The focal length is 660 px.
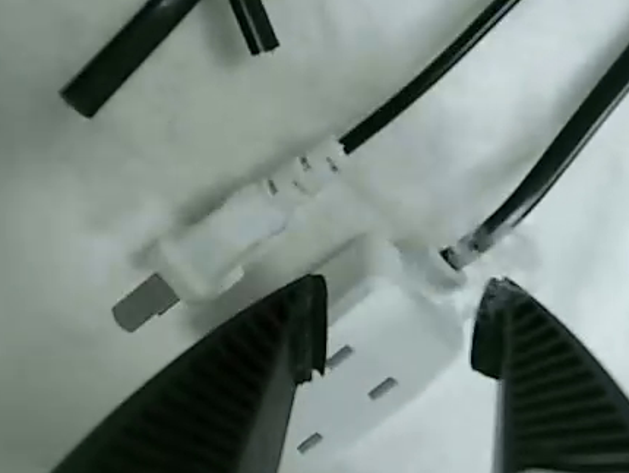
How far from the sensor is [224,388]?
0.339 ft

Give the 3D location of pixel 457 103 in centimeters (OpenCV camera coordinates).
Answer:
(2.6, -2.5, 12.1)

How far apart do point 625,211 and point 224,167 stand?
0.08 meters

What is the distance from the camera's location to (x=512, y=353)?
0.351 feet

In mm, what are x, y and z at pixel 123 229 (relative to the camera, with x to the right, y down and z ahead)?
(-40, -2, 144)

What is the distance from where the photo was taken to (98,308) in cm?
15.6

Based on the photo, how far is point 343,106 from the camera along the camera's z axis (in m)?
0.12

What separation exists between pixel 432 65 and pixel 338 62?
0.67 inches

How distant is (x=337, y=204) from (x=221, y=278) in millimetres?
29

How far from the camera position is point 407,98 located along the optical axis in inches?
4.75

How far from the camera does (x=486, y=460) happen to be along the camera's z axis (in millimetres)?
174

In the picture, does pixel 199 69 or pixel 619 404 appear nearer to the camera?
pixel 619 404

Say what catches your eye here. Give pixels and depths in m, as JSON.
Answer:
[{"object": "white rectangular plastic outlet socket", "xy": [378, 369], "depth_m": 0.137}]

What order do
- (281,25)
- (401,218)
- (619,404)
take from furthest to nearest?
(401,218)
(281,25)
(619,404)

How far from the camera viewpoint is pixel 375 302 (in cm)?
12.8

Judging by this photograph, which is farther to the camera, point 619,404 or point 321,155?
point 321,155

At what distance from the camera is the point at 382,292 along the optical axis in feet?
0.42

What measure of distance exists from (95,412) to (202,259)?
6.4 cm
